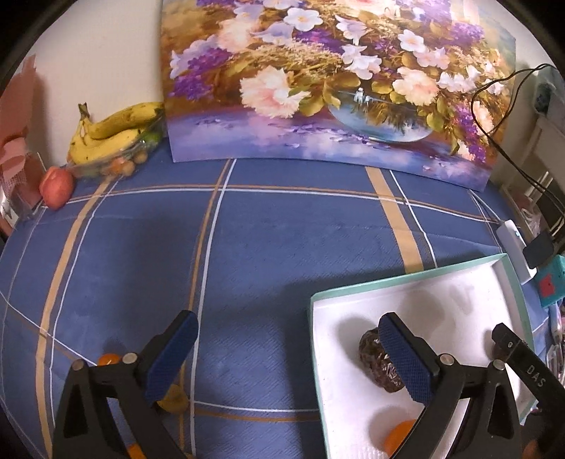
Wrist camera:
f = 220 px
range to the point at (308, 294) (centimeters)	18
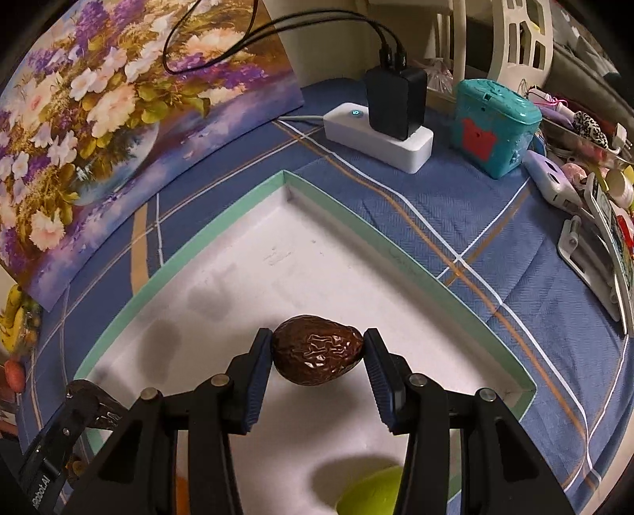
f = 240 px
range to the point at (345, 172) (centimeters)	22
